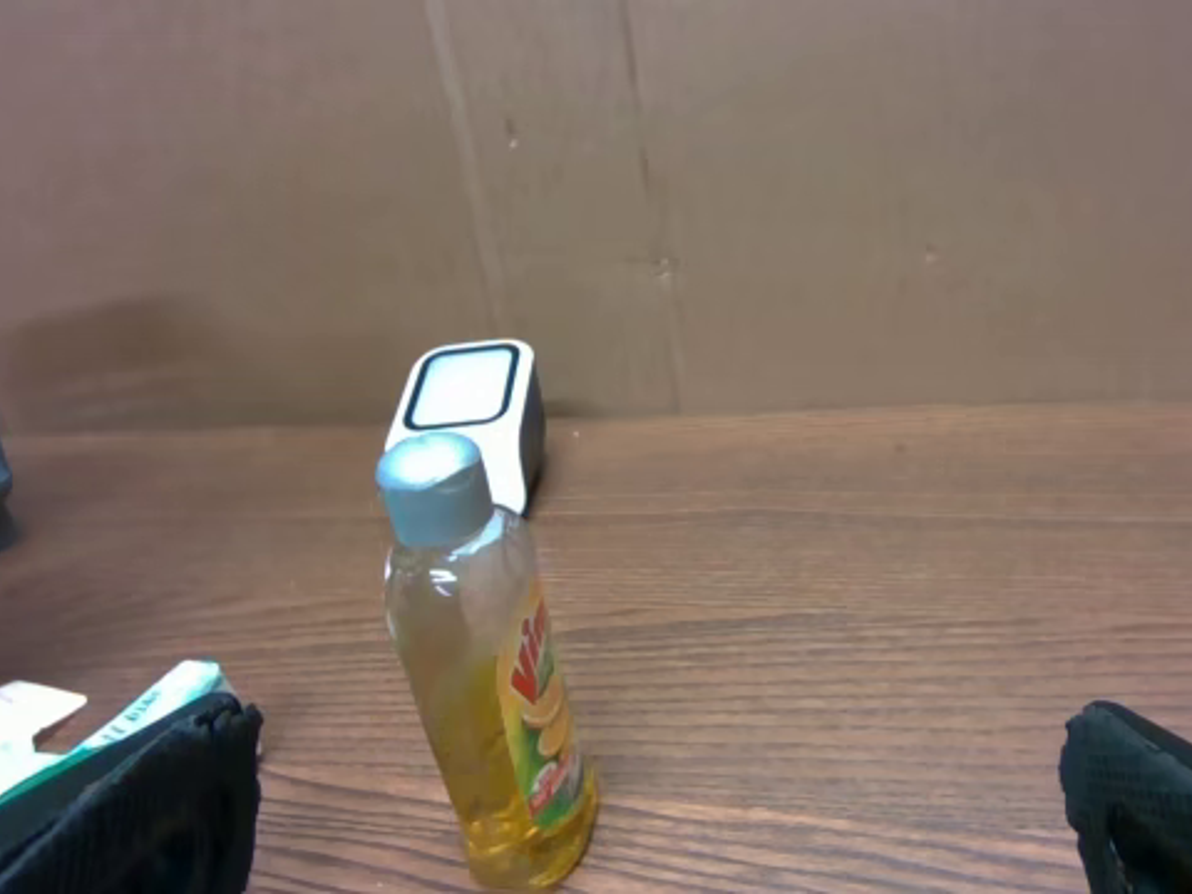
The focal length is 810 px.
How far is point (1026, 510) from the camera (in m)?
0.463
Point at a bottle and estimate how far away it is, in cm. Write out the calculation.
Location: (465, 597)
Endpoints: (411, 680), (552, 642)
Span in pixels = √((552 − 411)² + (680 − 642)²) = 146 px
Real span ≈ 4.6 cm
Distance from the camera = focal length × real span / span in pixels = 810 × 4.6 / 146 = 25.5 cm
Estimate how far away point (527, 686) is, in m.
0.256
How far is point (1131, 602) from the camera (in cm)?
38.1
